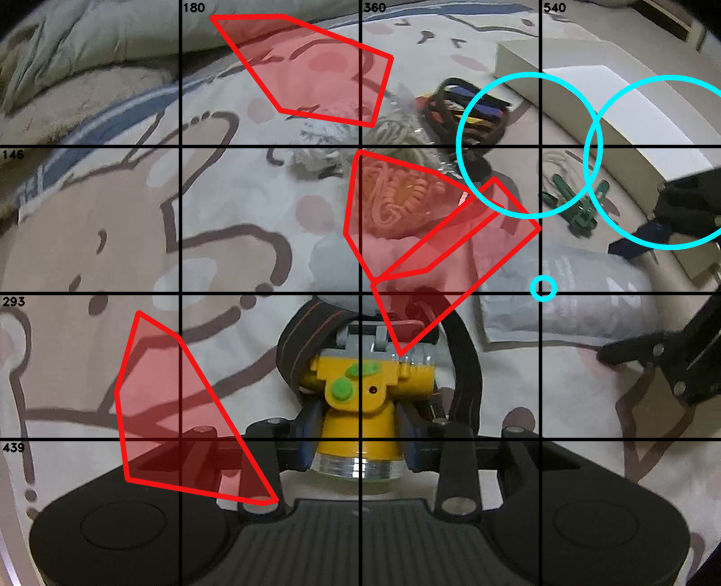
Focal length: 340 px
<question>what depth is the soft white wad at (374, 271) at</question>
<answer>18.0 centimeters</answer>
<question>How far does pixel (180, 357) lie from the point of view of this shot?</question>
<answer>21.1 centimeters</answer>
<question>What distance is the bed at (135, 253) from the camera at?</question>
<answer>25.3 centimeters</answer>
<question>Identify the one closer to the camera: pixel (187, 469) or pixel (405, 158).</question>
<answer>pixel (187, 469)</answer>
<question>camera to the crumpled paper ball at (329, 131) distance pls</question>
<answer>23.5 centimeters</answer>
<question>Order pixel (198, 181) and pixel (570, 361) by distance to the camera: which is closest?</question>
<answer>pixel (570, 361)</answer>
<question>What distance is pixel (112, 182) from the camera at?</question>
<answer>28.7 centimeters</answer>
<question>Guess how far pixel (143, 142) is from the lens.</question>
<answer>30.2 centimeters</answer>
